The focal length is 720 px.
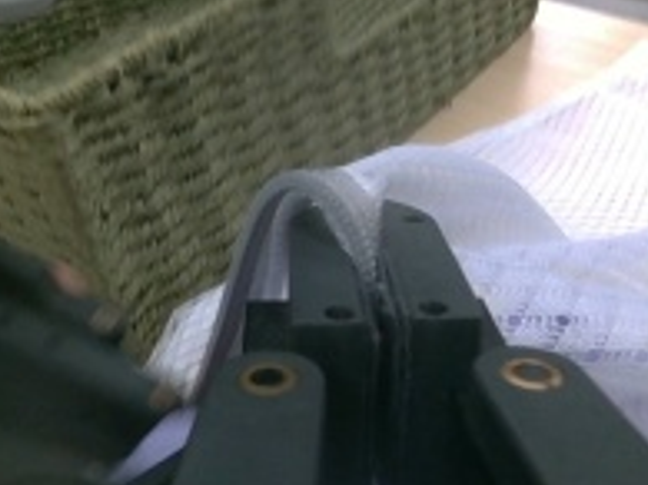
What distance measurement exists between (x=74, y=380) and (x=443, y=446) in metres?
0.059

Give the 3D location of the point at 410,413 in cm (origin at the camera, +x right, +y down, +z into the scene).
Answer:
(1.2, 2.3, 9.9)

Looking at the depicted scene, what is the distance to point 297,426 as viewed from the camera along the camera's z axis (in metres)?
0.080

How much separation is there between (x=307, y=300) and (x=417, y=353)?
0.018 m

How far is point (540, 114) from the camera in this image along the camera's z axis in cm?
39.9

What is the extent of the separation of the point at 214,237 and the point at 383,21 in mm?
141

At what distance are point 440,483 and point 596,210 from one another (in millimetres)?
270

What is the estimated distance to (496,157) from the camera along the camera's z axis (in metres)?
0.371

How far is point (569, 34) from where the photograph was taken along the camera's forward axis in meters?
0.484

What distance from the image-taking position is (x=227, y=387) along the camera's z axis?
0.284 feet

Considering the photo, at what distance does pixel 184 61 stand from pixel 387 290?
0.174m

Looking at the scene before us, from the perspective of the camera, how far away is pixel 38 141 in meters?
0.224

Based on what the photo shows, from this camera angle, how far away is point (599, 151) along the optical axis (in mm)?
375

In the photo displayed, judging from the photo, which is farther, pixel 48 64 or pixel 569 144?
pixel 48 64

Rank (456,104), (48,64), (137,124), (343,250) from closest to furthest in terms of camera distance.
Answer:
(343,250), (137,124), (456,104), (48,64)

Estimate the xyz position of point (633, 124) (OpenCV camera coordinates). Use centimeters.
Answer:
(16.6, -6.4, 39.2)

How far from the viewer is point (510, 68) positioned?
45.6cm

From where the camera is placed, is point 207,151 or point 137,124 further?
point 207,151

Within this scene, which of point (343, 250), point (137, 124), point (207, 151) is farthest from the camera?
point (207, 151)

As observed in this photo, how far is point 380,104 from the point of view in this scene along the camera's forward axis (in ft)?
1.211

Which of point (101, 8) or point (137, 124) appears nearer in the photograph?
point (137, 124)

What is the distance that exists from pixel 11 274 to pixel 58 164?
0.111 meters

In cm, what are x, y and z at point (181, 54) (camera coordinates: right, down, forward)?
(-5.1, -6.7, 25.3)
